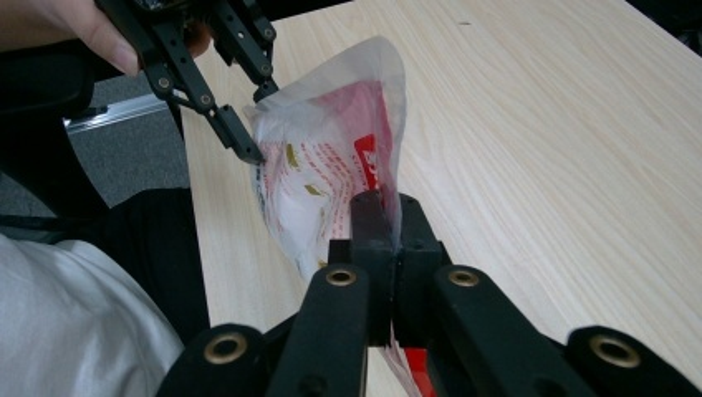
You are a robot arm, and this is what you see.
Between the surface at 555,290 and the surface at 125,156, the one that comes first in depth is the surface at 555,290.
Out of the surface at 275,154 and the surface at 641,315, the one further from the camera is the surface at 641,315.
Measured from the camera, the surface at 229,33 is 213 mm away.
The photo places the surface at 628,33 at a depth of 446 mm.
